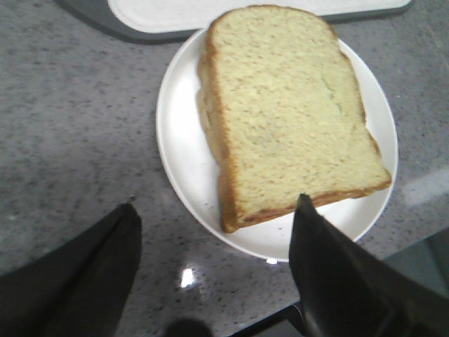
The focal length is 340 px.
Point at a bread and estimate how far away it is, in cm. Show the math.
Location: (287, 112)
Edge pixels: (204, 129), (358, 87)
Span in pixels = sqrt((358 - 204)^2 + (129 - 87)^2) = 160 px
True span ≈ 11.4 cm
Depth = focal length * true span / span in pixels = 340 * 11.4 / 160 = 24.2 cm
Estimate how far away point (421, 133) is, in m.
0.306
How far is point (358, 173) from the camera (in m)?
0.229
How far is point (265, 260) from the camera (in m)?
0.230
